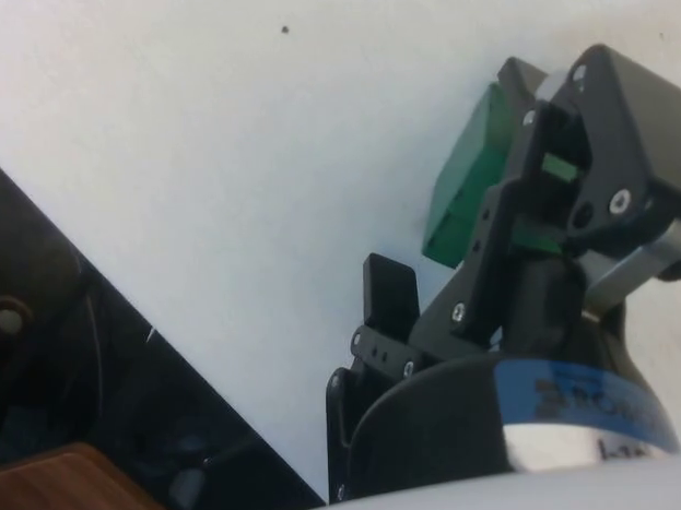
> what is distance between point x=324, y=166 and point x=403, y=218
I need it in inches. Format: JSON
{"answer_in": 1.6}
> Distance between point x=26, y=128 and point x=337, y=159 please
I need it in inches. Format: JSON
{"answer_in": 5.6}
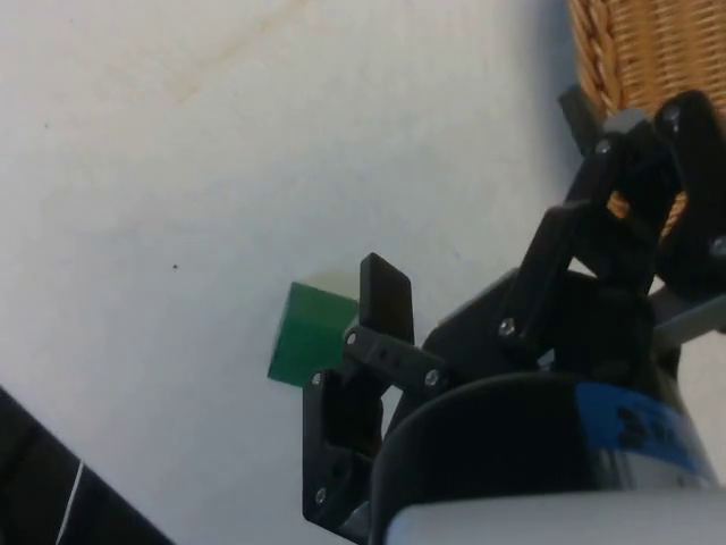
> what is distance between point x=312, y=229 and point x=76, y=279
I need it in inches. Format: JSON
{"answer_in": 6.4}
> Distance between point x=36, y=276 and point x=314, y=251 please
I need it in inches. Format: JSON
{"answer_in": 7.3}
